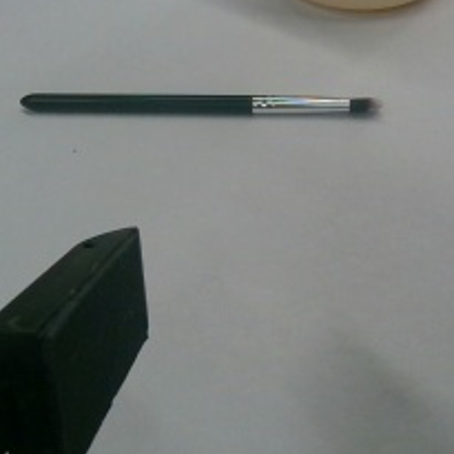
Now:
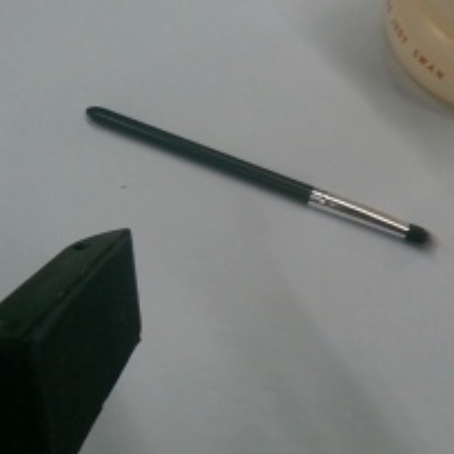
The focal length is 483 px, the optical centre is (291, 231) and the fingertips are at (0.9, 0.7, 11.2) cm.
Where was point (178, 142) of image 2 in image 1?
[117, 100]
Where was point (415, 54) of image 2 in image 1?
out of view
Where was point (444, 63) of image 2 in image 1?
out of view
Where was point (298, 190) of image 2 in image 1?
[240, 102]
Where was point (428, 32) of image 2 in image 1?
out of view
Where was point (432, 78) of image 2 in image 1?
out of view
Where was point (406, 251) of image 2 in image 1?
[353, 126]
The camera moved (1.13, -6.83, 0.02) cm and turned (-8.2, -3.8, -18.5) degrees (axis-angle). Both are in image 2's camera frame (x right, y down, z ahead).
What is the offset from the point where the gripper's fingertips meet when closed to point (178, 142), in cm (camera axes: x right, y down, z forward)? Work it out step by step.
In image 1: (117, 100)
Lens distortion: small
Corrected for the turn = (117, 100) rotated by (8.2, 3.8, 18.5) degrees = (206, -20)
Disparity in y = -20 - 142 = -162 px
Pixels from centre = -20 - 231 = -251 px
Depth = (focal length × move down - pixels from centre × move ahead) / disparity = (483 × (-6.83) - (-251) × 0.02) / (-162) = (-3298.89 - (-5.02)) / (-162) = -3293.87 / (-162) = 20.3 cm
Right of the camera = (x - centre x) × depth / focal length = (178 - 291) × 20.3 / 483 = -4.7 cm
Down from the camera = (y - centre y) × depth / focal length = (142 - 231) × 20.3 / 483 = -3.7 cm
From the fingertips = (right, down, depth) - fingertips = (-4.7, -3.7, 20.3) - (0.9, 0.7, 11.2) = (-5.6, -4.4, 9.1) cm
Between the fingers? no
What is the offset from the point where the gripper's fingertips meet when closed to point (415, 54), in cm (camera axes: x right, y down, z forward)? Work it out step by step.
In image 1: out of view, so can't triangulate
Estimated depth ≈ 21.0 cm
Right of the camera = (x - centre x) × depth / focal length = (415 - 291) × 21.0 / 483 = 5.4 cm
Down from the camera = (y - centre y) × depth / focal length = (54 - 231) × 21.0 / 483 = -7.7 cm
From the fingertips = (right, down, depth) - fingertips = (5.4, -7.7, 21.0) - (0.9, 0.7, 11.2) = (4.5, -8.4, 9.8) cm
Between the fingers? no
